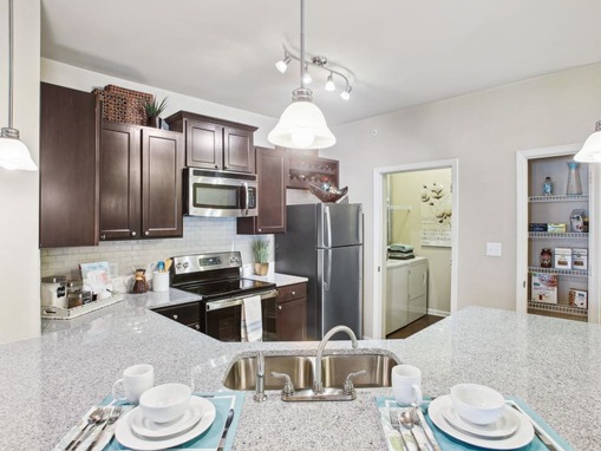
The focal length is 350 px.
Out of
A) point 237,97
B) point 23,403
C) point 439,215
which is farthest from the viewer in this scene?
point 439,215

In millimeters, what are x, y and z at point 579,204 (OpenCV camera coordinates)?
(2346, -174, 2905)

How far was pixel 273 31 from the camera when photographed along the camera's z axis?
85.2 inches

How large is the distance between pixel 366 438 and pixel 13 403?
1.05 meters

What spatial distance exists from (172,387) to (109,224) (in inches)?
74.8

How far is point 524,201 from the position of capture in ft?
9.53

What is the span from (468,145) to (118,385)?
3.25m

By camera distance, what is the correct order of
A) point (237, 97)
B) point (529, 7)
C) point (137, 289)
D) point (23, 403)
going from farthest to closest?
point (237, 97) > point (137, 289) > point (529, 7) > point (23, 403)

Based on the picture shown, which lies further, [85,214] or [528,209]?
[528,209]

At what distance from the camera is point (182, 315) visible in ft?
8.44

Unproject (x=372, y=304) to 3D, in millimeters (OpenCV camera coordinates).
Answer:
(821, 890, 3996)

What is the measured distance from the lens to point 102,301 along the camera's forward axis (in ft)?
7.86

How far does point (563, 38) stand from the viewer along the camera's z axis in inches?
86.3

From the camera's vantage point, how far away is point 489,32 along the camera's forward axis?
2.13m

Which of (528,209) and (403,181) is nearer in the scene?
(528,209)

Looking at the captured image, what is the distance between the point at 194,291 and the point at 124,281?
546 mm

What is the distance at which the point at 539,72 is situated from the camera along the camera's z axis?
8.90ft

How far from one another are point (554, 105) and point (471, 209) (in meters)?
1.03

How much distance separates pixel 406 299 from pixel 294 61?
11.0 feet

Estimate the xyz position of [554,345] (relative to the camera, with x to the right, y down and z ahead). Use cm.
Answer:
(114, 54, 156)

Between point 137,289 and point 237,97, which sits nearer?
point 137,289

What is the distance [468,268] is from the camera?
3.24 m

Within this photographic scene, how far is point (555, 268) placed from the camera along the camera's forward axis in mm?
2908
